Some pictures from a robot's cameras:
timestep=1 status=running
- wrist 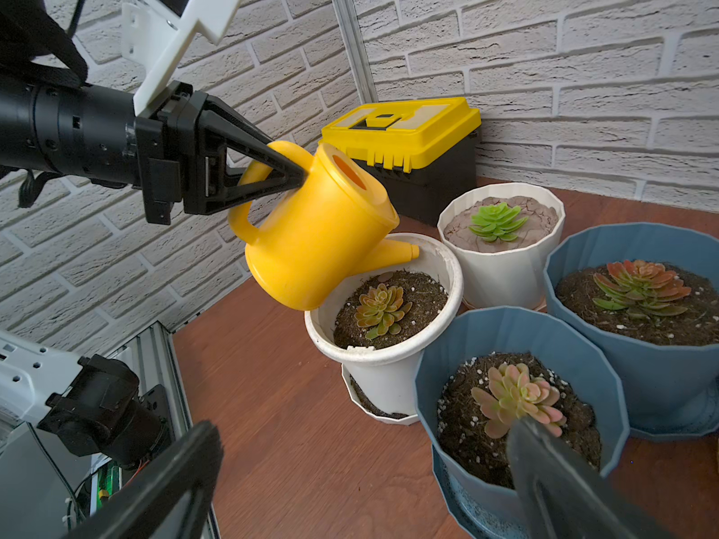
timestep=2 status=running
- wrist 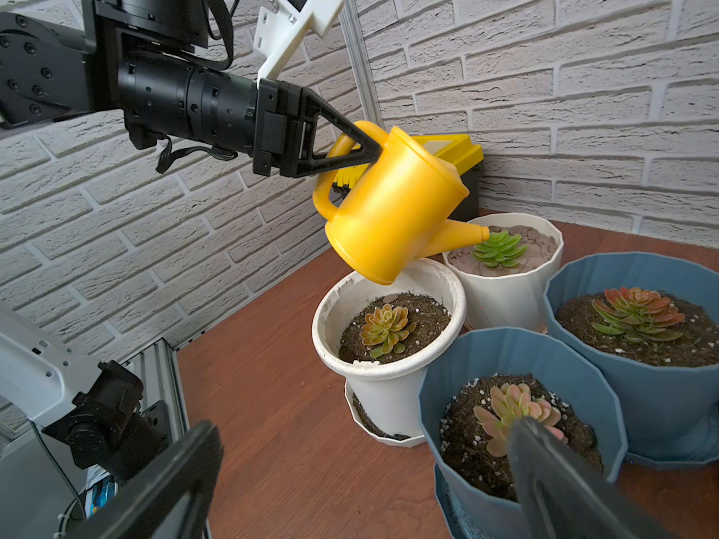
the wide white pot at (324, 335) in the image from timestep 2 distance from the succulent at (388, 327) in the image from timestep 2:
0.071 meters
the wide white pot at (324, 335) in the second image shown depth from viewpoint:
0.337 meters
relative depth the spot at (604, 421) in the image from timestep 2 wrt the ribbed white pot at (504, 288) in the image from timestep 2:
-0.126 meters
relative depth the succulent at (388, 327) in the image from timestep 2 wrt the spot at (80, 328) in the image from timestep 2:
-0.293 meters
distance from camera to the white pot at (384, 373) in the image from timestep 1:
0.286 meters
